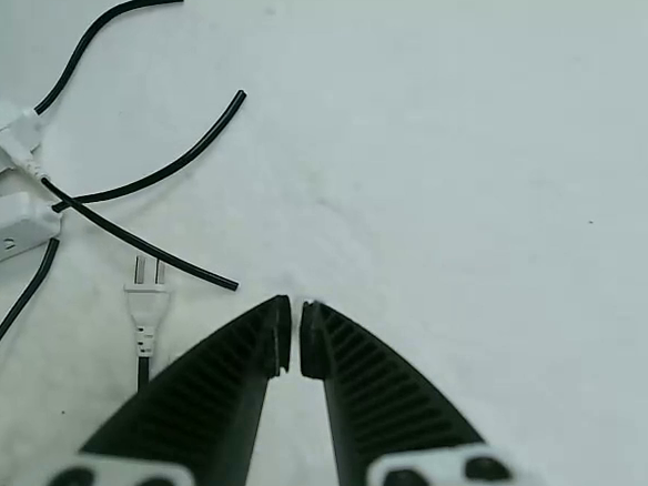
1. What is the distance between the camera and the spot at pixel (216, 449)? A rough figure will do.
The distance between the lens and the spot at pixel (216, 449) is 84 millimetres.
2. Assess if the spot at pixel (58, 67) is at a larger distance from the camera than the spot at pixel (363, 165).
Yep.
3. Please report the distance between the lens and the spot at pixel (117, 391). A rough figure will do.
From where the picture was taken, the spot at pixel (117, 391) is about 257 millimetres away.
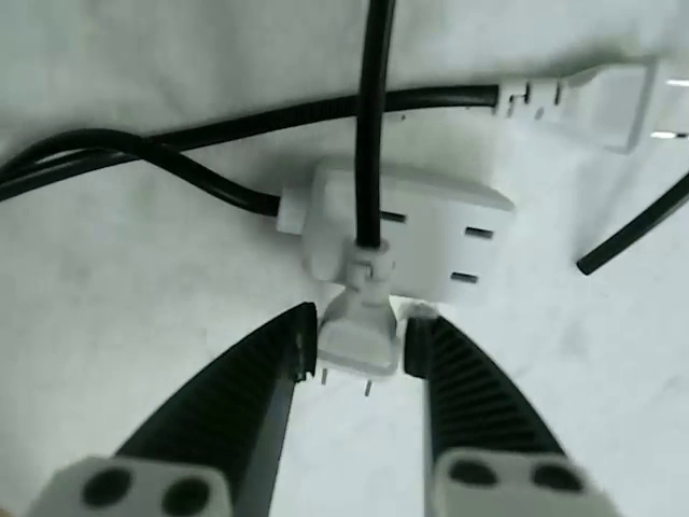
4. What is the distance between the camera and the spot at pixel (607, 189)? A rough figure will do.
The distance between the lens and the spot at pixel (607, 189) is 141 millimetres.
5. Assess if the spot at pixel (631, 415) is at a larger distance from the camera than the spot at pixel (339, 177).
Yep.
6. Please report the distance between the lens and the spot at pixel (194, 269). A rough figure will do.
From where the picture was taken, the spot at pixel (194, 269) is about 133 millimetres away.
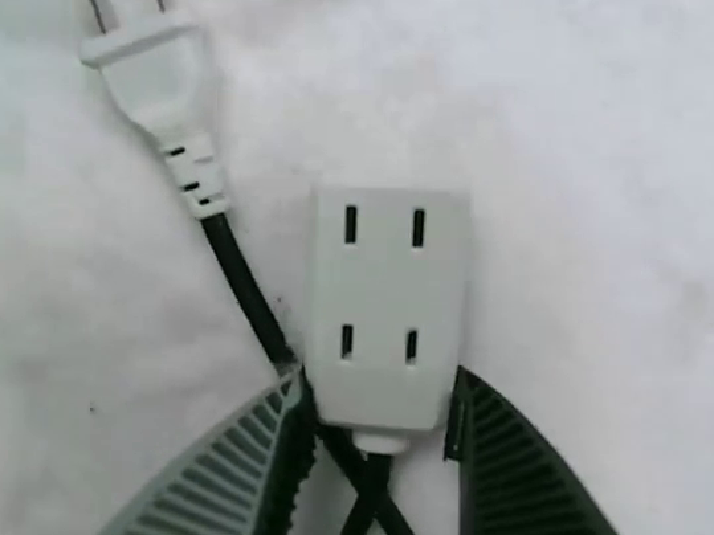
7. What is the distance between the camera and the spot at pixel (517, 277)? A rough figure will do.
The distance between the lens and the spot at pixel (517, 277) is 129 millimetres.
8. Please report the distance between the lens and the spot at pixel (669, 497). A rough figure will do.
From where the picture was taken, the spot at pixel (669, 497) is about 137 millimetres away.
